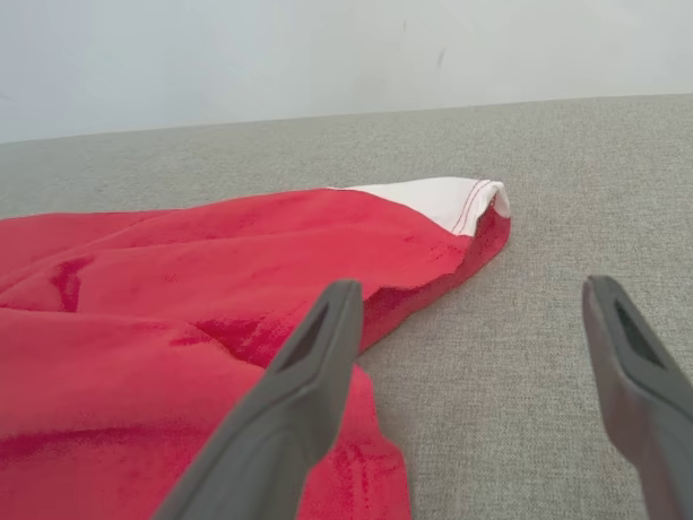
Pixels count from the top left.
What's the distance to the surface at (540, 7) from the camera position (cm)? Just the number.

52.5

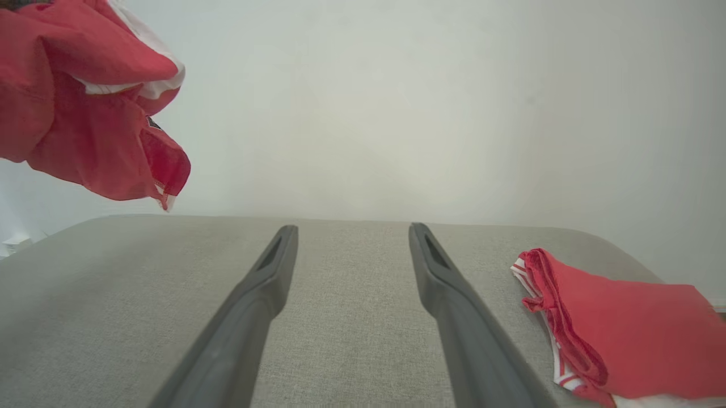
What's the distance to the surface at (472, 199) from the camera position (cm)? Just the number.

61.6

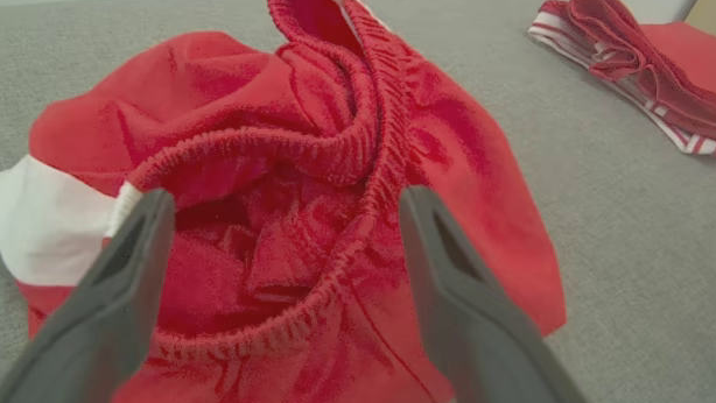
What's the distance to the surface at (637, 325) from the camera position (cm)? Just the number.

26.5

